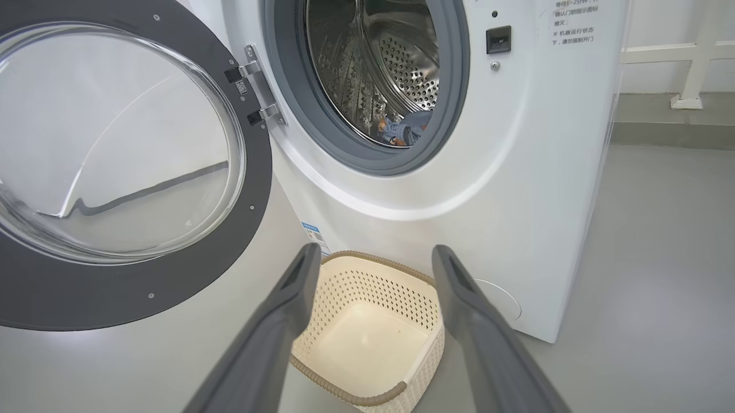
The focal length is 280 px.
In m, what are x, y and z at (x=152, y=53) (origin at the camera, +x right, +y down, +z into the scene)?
(-0.298, -0.211, 0.376)

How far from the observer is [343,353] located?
1.727 feet

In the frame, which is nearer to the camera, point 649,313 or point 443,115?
point 443,115

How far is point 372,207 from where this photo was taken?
502mm

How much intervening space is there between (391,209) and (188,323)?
610 millimetres

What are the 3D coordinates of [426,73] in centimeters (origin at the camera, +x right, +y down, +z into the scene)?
(13.0, -29.3, 61.9)

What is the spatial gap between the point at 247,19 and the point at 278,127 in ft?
0.580

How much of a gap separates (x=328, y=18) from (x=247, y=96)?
0.692 ft

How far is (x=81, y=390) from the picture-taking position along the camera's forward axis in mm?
602

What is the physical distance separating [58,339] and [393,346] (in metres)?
1.000

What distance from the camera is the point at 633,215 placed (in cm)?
58.6

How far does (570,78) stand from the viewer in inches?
8.75

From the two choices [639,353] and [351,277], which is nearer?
[639,353]

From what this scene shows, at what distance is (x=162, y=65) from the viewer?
39.0 cm

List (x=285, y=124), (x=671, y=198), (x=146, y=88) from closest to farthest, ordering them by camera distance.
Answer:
(x=146, y=88)
(x=285, y=124)
(x=671, y=198)

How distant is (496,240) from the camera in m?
0.363

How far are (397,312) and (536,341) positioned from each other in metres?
0.236

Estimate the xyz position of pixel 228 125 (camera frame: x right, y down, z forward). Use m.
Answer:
(-0.230, -0.131, 0.460)

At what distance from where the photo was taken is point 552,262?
33.1 cm

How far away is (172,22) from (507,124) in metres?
0.464

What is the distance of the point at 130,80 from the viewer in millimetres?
371

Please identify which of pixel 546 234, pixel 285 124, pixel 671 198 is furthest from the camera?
pixel 671 198
